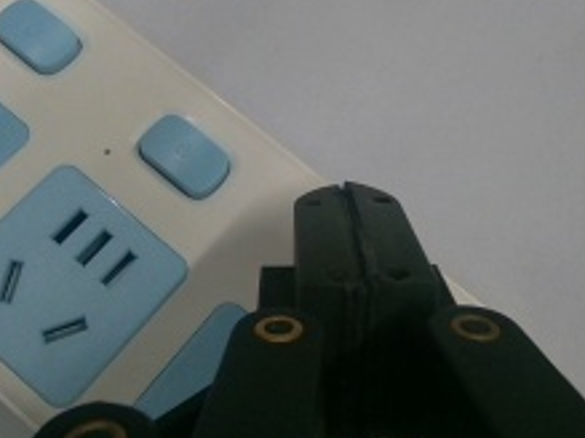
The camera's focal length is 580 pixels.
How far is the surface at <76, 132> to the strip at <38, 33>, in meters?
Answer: about 0.024 meters
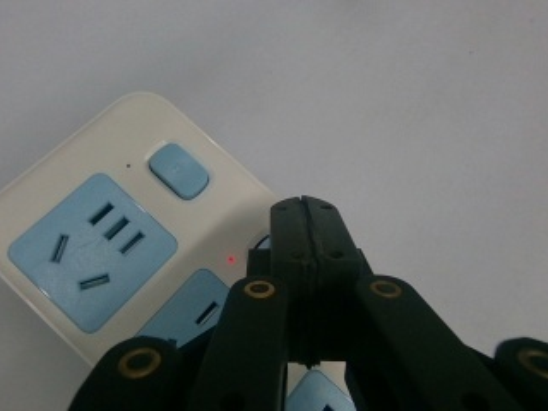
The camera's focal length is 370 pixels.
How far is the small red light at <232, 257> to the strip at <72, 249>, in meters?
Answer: about 0.044 meters
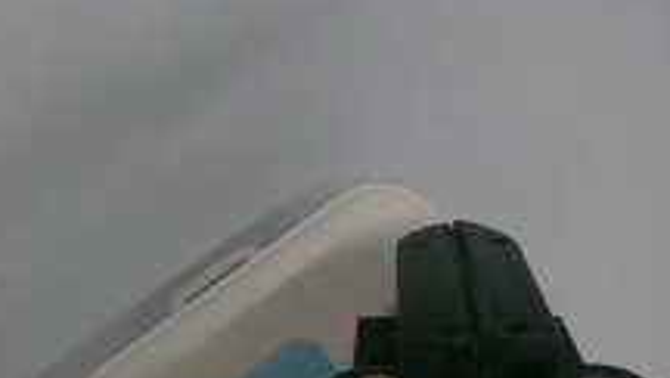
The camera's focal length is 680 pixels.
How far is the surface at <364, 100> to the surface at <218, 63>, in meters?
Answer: about 0.034 meters
